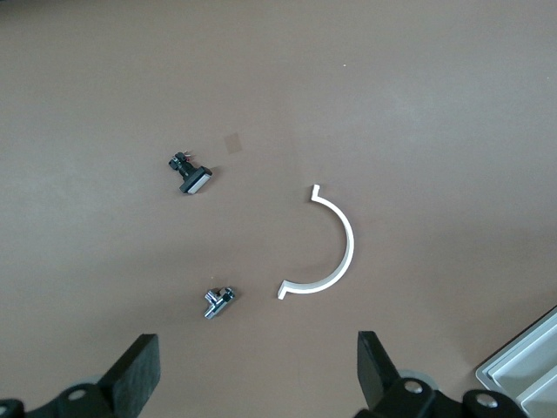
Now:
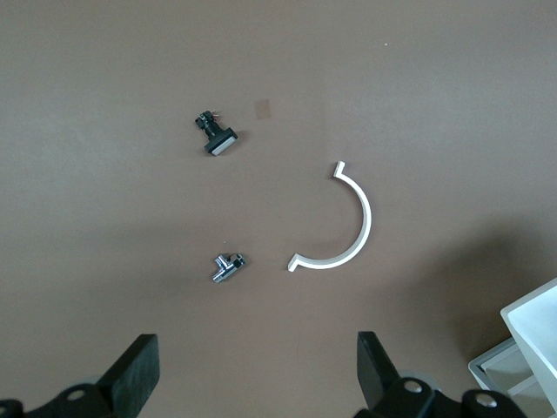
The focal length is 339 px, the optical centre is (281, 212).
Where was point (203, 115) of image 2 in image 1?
[175, 157]
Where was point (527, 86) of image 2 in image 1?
[490, 87]
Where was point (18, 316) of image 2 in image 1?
[18, 375]
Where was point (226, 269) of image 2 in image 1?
[216, 304]
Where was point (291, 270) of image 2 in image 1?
[280, 298]
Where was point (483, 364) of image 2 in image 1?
[490, 370]
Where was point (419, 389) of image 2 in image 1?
on the gripper
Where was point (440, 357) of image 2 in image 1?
[446, 368]
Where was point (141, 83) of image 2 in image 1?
[113, 133]
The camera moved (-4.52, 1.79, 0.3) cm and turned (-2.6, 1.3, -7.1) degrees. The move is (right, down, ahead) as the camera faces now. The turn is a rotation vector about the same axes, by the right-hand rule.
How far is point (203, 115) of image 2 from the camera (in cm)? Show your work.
Match in image 1: (175, 157)
Lens distortion: small
Corrected for the turn = (175, 157) rotated by (2.6, -1.3, 7.1) degrees = (174, 127)
Shift in x = 174 − 203 = -29 px
Pixels from centre = 174 − 281 = -107 px
Depth = (focal length × move right − pixels from centre × move ahead) / shift = (339 × (-4.52) − (-107) × 0.3) / (-29) = (-1532.28 − (-32.1)) / (-29) = -1500.18 / (-29) = 51.7 cm
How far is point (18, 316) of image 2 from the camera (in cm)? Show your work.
Match in image 1: (18, 375)
Lens distortion: small
Corrected for the turn = (18, 375) rotated by (2.6, -1.3, 7.1) degrees = (-7, 325)
Shift in x = -7 − 18 = -25 px
Pixels from centre = -7 − 281 = -288 px
Depth = (focal length × move right − pixels from centre × move ahead) / shift = (339 × (-4.52) − (-288) × 0.3) / (-25) = (-1532.28 − (-86.4)) / (-25) = -1445.88 / (-25) = 57.8 cm
